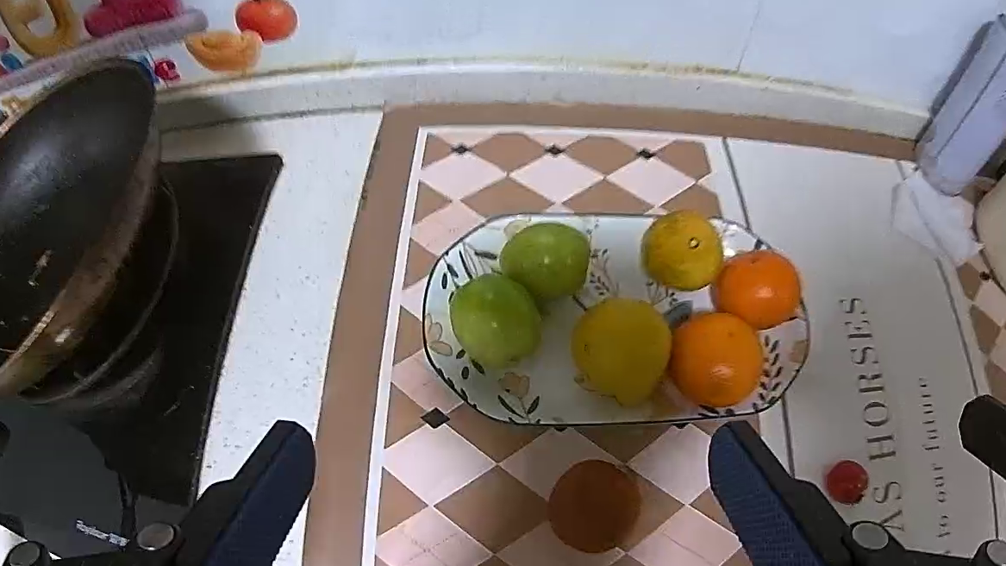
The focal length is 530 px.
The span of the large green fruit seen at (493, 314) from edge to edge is 0.05m.
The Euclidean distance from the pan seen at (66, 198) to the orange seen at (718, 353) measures 0.56m.
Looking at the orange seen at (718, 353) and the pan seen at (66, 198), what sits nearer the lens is the orange.
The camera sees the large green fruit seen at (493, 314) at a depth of 0.32m.
